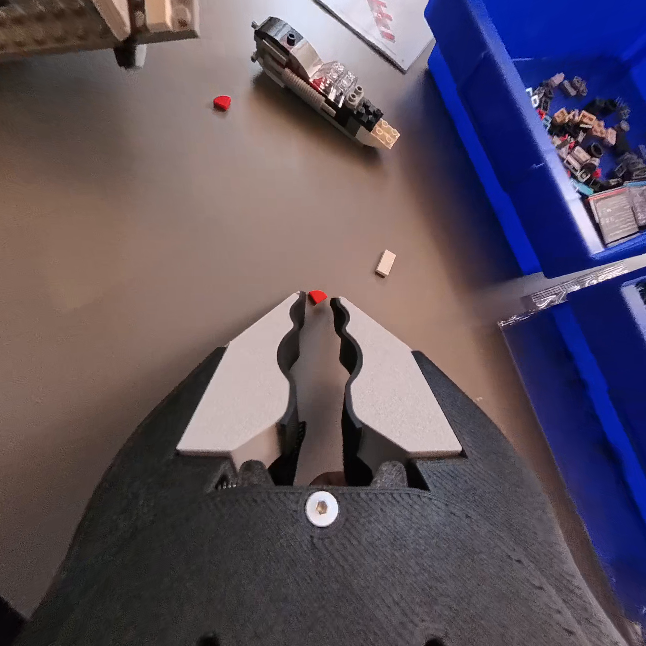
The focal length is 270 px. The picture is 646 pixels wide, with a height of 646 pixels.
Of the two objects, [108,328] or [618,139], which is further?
[618,139]

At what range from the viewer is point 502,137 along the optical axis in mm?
167

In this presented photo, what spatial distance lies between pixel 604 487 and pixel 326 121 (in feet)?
0.993

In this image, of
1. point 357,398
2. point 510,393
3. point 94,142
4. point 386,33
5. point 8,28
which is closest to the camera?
point 357,398

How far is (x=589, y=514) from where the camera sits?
0.542ft

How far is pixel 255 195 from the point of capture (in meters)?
0.161

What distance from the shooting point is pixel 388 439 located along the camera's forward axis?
0.067 metres

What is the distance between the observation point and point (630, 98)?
0.920 ft

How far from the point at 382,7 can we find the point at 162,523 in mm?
343

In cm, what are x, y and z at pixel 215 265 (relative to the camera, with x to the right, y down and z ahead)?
(-5.8, -3.1, 14.7)

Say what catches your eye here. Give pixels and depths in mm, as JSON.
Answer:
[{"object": "tan tile", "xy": [385, 262], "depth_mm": 170}, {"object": "brown table", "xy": [140, 227], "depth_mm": 141}, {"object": "paper sheet", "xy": [377, 28], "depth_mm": 212}]

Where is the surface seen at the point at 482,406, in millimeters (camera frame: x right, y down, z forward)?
(100, 52, 170)

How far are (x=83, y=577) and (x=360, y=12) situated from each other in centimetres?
33.6

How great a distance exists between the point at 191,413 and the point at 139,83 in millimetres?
196

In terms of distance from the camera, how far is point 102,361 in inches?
4.96

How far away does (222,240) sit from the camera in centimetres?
15.1

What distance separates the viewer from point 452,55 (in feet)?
0.587

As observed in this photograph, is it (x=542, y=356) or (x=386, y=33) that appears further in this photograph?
(x=386, y=33)
